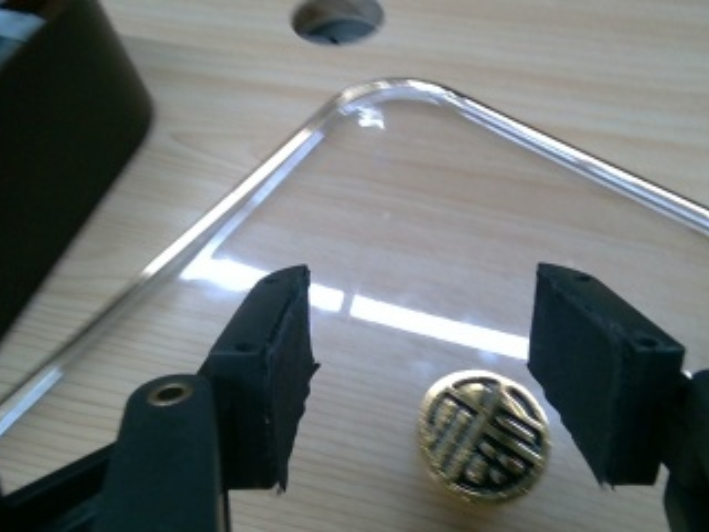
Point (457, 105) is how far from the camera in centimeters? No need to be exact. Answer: around 22cm
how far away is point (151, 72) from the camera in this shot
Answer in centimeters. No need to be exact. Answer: around 25cm
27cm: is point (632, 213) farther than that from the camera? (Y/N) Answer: N
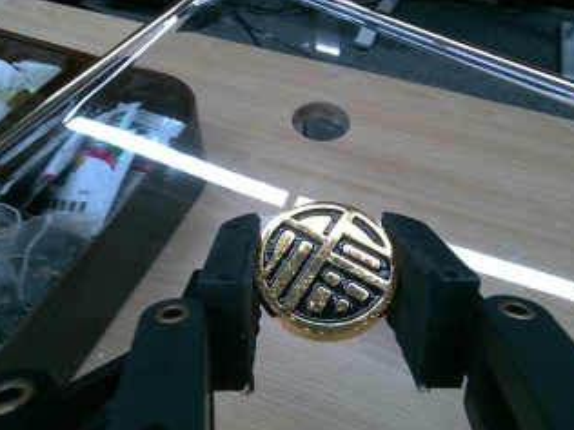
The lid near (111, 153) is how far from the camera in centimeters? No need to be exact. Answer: around 25cm
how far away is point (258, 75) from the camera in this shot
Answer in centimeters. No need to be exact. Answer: around 38cm
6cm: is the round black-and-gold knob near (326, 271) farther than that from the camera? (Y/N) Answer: Y
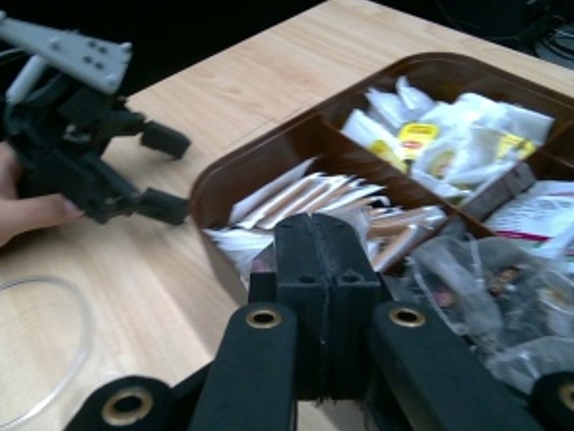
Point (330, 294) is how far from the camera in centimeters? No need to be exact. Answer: around 8cm
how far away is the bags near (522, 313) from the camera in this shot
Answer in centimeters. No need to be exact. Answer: around 20cm
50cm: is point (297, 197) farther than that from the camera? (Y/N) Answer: N
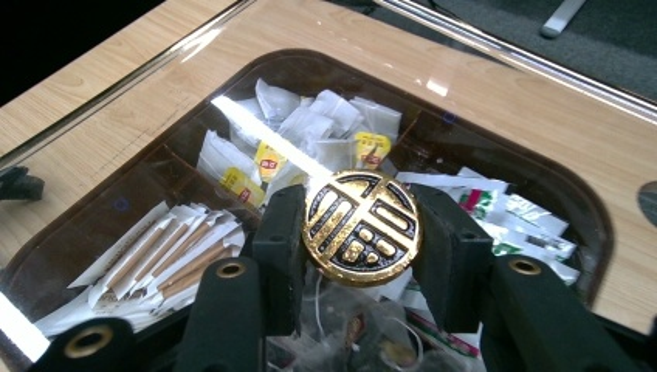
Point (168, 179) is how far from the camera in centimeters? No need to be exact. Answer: around 24cm
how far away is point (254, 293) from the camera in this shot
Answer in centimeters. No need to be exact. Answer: around 6cm
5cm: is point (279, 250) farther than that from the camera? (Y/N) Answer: Y
